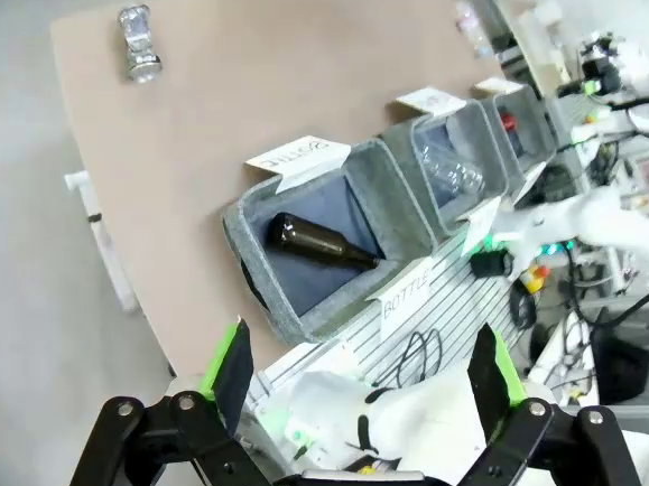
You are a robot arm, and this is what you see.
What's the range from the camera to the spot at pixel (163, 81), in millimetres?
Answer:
539 mm
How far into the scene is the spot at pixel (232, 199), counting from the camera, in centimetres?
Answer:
58.3 cm
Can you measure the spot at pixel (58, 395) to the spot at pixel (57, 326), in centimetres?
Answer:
23.3 cm
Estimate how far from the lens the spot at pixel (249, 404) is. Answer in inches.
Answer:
27.8 in
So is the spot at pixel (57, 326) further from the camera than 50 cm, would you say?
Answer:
yes
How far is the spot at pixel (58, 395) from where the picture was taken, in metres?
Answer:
1.067 m
